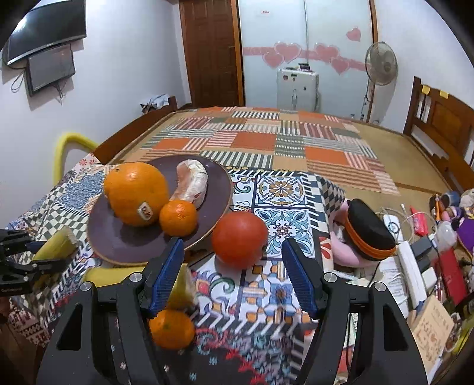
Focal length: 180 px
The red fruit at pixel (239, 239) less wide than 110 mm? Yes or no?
yes

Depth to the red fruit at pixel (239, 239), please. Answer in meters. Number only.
0.136

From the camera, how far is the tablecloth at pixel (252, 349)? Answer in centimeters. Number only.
10.1

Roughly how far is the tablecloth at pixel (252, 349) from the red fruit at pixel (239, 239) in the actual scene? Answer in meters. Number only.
0.089

